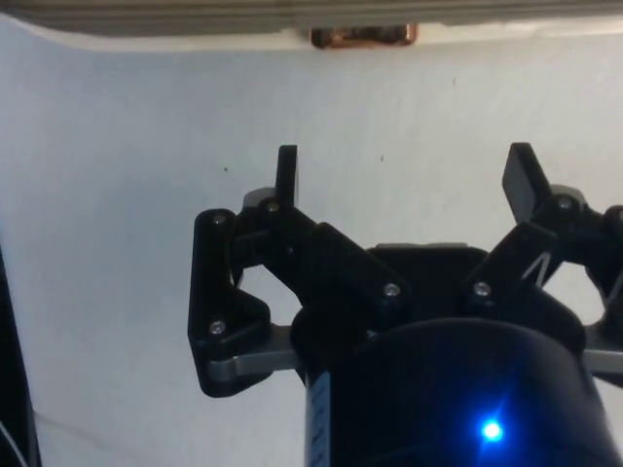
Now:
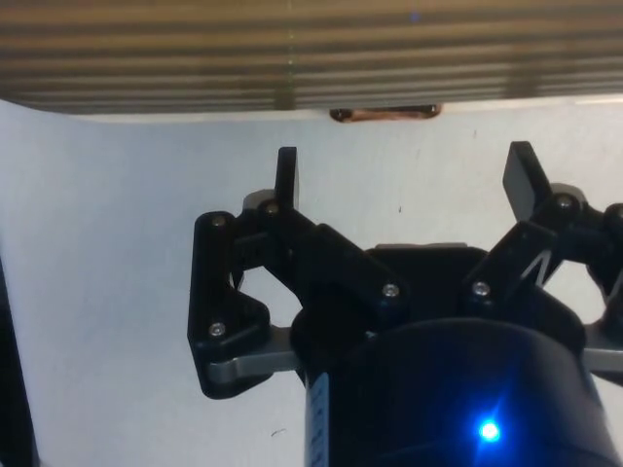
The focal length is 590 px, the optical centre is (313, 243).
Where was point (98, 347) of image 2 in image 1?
[89, 294]
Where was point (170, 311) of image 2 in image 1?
[160, 258]
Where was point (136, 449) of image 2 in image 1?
[127, 394]
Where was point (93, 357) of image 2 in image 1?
[85, 303]
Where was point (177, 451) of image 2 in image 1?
[167, 397]
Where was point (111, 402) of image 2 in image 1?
[102, 348]
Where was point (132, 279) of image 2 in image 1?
[122, 226]
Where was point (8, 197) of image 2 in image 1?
out of view
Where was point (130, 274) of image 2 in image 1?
[120, 221]
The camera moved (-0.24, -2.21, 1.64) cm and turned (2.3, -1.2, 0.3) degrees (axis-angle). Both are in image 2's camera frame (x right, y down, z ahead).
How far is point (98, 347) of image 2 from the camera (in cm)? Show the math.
Match in image 1: (89, 294)
Lens distortion: small
Without the rotation = (89, 294) rotated by (-2.3, 1.2, -0.3) degrees = (102, 319)
Parallax in y = 319 − 347 = -28 px
Pixels from centre = 319 − 243 = 76 px
Depth = (focal length × move down − pixels from centre × move ahead) ÷ parallax = (590 × (-2.21) − 76 × 1.64) ÷ (-28) = (-1303.9 − 124.64) ÷ (-28) = -1428.54 ÷ (-28) = 51.0 cm
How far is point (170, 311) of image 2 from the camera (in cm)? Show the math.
Match in image 1: (160, 258)
Lens distortion: small
Without the rotation = (160, 258) rotated by (-2.3, 1.2, -0.3) degrees = (173, 282)
Parallax in y = 282 − 311 = -29 px
Pixels from centre = 282 − 243 = 39 px
Depth = (focal length × move down − pixels from centre × move ahead) ÷ parallax = (590 × (-2.21) − 39 × 1.64) ÷ (-29) = (-1303.9 − 63.96) ÷ (-29) = -1367.86 ÷ (-29) = 47.2 cm
